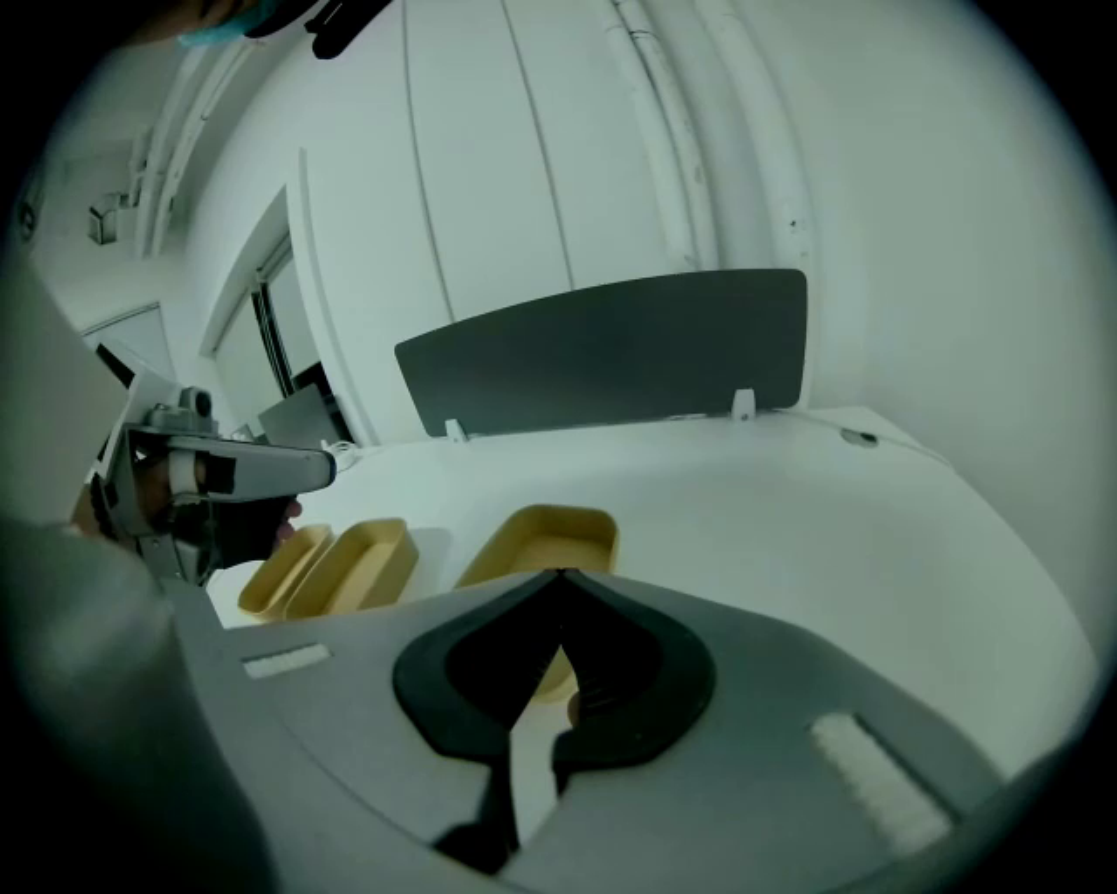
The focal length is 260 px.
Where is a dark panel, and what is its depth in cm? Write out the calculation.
Pixel: (611, 364)
Opposite edges: (599, 284), (607, 425)
Size in the image = √((607 − 599)² + (425 − 284)²) = 141 px
True size ≈ 24.7 cm
Distance from the camera = focal length × true size ÷ size in the image = 260 × 24.7 ÷ 141 = 45.5 cm
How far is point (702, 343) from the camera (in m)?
0.378
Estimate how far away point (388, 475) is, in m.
0.515
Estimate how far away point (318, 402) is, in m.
0.673
